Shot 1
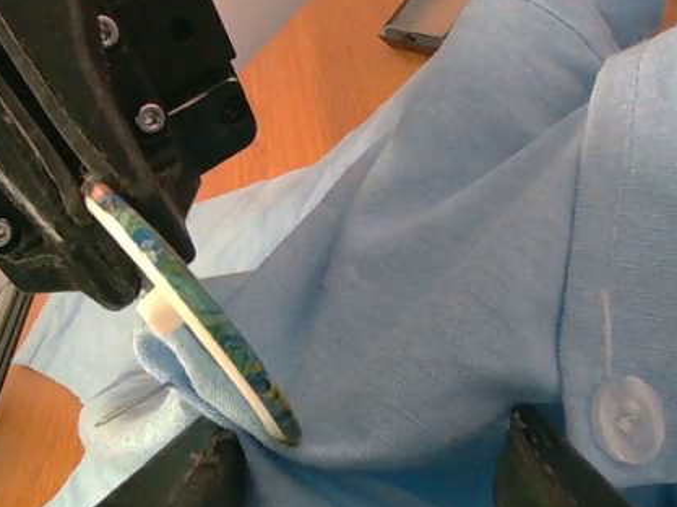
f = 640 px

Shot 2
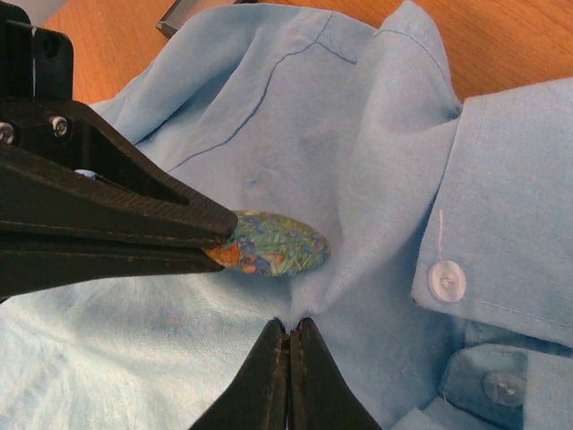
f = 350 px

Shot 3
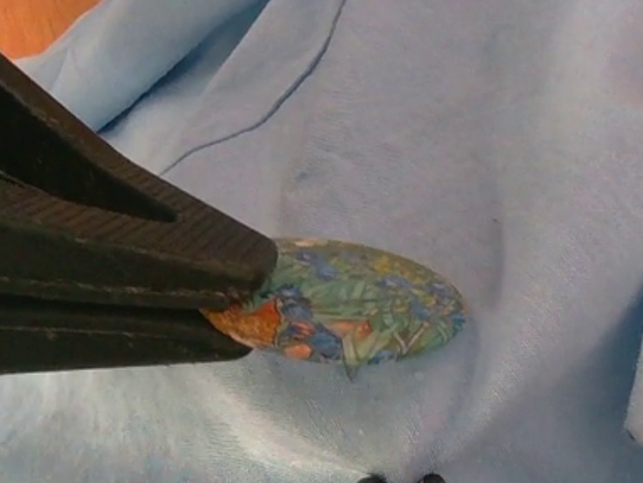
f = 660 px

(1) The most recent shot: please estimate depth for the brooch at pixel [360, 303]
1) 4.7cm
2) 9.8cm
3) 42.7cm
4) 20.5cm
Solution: 2
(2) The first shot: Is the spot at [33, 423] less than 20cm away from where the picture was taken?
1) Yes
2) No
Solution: 2
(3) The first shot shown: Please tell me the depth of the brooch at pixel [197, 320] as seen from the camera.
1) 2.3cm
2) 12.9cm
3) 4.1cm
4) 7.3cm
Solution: 4
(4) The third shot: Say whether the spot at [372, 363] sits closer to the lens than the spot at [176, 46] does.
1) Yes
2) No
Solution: 1
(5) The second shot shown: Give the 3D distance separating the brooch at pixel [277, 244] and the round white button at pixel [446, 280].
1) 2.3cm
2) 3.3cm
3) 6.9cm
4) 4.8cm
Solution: 4
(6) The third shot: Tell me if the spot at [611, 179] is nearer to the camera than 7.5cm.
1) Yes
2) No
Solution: 2
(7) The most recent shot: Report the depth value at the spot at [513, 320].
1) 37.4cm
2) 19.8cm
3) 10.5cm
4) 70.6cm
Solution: 3
